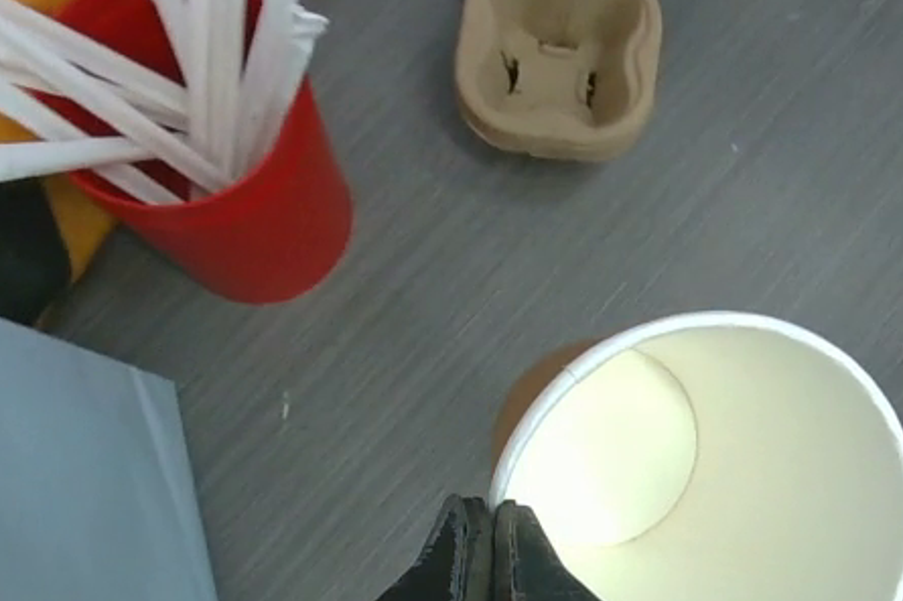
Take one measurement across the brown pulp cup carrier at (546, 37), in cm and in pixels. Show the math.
True size ≈ 10.4 cm
Endpoints: (461, 31), (659, 45)
Size in the image = sqrt((659 - 461)^2 + (45 - 31)^2) = 198 px
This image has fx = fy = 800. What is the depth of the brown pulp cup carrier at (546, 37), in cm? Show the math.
Depth = focal length * true size / size in the image = 800 * 10.4 / 198 = 42.0 cm
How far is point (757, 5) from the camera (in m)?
0.491
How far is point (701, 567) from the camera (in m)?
0.205
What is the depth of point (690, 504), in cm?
21.8
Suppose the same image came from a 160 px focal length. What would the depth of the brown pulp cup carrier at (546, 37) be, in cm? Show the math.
Depth = focal length * true size / size in the image = 160 * 10.4 / 198 = 8.4 cm
